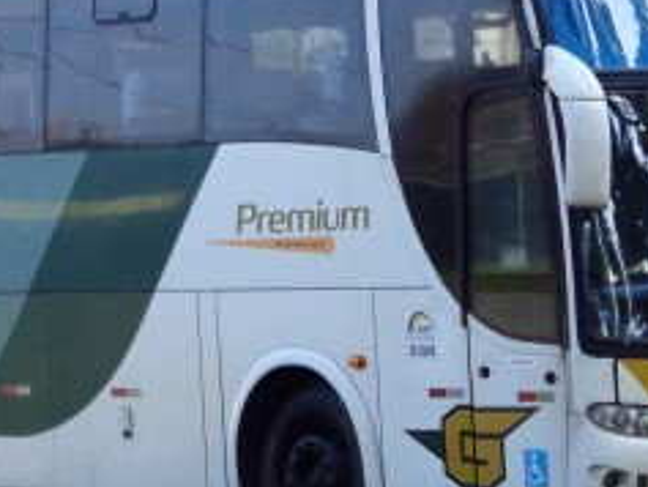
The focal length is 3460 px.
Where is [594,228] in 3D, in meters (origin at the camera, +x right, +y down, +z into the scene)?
(1.29, -0.07, 16.63)

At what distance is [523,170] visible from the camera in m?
16.9

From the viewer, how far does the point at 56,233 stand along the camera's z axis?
1979 centimetres

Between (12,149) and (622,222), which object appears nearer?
(622,222)

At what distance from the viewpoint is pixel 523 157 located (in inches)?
666

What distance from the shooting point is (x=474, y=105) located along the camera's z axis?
1718cm

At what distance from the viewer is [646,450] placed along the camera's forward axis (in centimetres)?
1656

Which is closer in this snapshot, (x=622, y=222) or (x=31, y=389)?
(x=622, y=222)

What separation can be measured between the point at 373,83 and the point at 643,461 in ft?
8.21

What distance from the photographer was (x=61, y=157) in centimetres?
1971

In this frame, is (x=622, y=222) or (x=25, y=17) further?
(x=25, y=17)

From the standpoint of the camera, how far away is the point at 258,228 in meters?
18.5

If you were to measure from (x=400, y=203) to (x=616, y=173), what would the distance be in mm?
1312

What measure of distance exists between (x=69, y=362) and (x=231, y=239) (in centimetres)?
166

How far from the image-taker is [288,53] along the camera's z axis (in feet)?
59.8

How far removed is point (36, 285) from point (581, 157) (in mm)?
4846

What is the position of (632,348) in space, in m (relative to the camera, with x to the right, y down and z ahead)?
(1.47, 0.50, 16.58)

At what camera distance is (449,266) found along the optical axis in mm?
17316

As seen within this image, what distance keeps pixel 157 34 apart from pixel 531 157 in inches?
119

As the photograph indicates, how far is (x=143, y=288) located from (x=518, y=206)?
3.06 m

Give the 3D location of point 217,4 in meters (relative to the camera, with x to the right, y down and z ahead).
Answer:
(-0.58, -1.29, 18.69)
